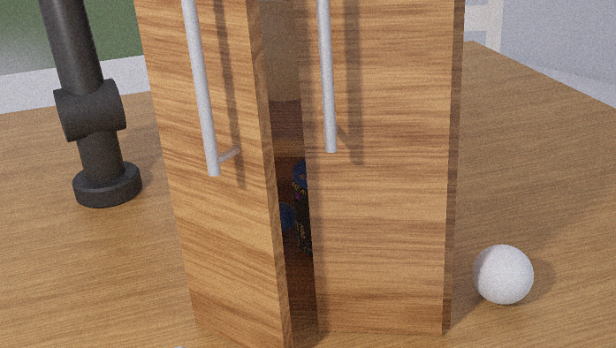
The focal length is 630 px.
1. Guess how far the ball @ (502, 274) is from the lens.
682 millimeters.
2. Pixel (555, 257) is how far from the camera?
790 millimeters.
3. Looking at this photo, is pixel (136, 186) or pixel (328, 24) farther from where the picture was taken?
Pixel (136, 186).
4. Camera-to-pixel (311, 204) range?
621 millimeters.
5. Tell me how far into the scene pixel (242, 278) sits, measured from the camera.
624 millimeters.
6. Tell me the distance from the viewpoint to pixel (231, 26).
493 millimeters.
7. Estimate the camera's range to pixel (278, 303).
604 millimeters.
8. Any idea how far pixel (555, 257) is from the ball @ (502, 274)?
147 millimeters.
